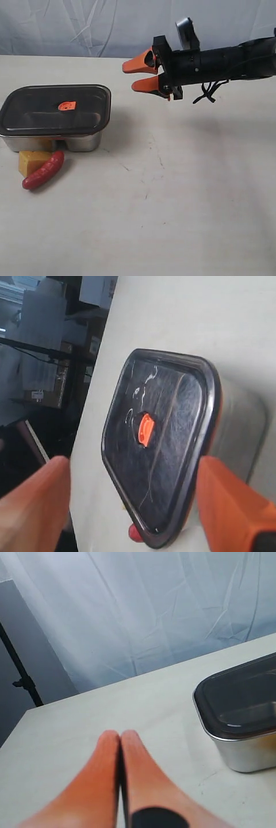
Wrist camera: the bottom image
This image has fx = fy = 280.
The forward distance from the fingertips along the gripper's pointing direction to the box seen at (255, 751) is 167 mm.
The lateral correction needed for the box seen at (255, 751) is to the right.
